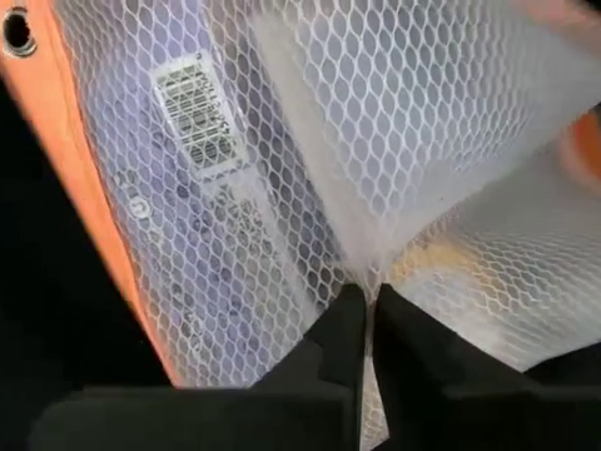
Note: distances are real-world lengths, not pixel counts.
[request] dist point 512,31 to point 263,63? Roughly is fine.
[reply] 7 centimetres
[request] Give me the range from the camera to point 511,370. Roughly is fine.
[reply] 6 centimetres
[request] Which one's nearer, point 357,308 or point 189,193?
[reply] point 357,308
[request] What is the distance between the camera and point 163,214? Roughly is fine.
[reply] 12 centimetres
[request] Work out how far point 189,193 is from point 163,214. Roughly is fine.
[reply] 1 centimetre
